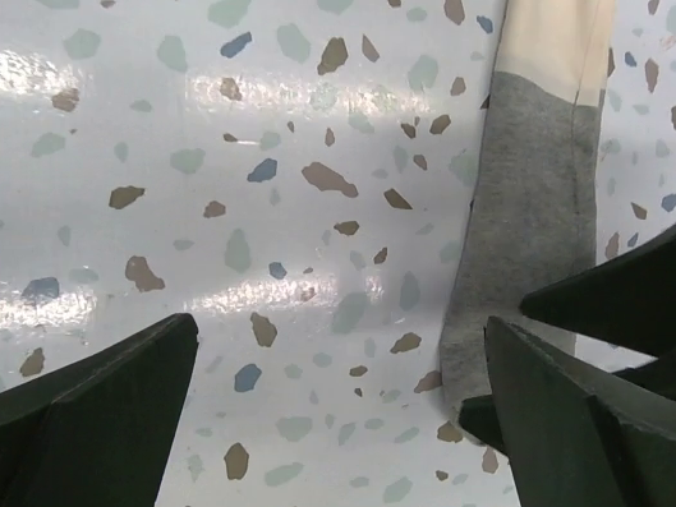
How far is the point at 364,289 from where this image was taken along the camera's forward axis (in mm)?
268

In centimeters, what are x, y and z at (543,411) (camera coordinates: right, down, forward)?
(4.2, 3.3, 10.1)

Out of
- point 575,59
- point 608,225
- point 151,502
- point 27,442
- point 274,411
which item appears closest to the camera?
point 27,442

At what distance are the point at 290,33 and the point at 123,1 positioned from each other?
0.234ft

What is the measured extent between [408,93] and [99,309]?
18.2 cm

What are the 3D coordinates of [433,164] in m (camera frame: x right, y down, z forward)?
(0.052, -0.049, 0.268)

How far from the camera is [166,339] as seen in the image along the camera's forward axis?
0.420 feet

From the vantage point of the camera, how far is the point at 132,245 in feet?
0.74

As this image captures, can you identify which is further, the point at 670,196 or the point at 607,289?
the point at 670,196

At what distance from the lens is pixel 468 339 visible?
0.964 feet

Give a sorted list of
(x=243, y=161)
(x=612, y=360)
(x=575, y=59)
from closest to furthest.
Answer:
(x=243, y=161) < (x=575, y=59) < (x=612, y=360)

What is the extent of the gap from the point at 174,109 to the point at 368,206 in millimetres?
104

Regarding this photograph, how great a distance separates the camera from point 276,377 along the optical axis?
0.26m

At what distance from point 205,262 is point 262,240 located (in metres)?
0.03

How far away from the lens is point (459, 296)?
287mm

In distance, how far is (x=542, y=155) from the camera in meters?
0.29

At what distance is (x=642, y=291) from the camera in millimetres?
230

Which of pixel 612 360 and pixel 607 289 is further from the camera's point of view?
pixel 612 360

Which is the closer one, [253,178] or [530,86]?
[253,178]

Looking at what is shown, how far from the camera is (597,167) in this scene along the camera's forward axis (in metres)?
0.31

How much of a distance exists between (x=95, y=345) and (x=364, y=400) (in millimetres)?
140

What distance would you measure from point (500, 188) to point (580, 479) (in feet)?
0.73

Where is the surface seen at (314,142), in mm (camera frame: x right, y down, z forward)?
(-11, -55, 245)
